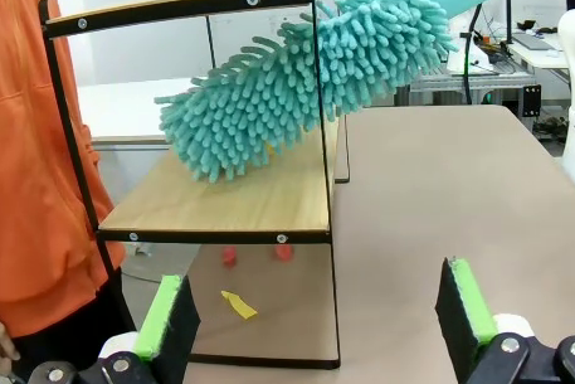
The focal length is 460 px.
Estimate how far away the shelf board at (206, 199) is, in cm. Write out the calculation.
True size ≈ 19.8 cm
Edges: (108, 215), (323, 182)
Apparent size = √((323 − 108)² + (215 − 182)²) = 218 px
Distance from the camera = focal length × true size ÷ apparent size = 460 × 19.8 ÷ 218 = 41.8 cm
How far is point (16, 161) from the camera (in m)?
0.477
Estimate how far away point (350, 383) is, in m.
0.376
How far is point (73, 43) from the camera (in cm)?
175.0
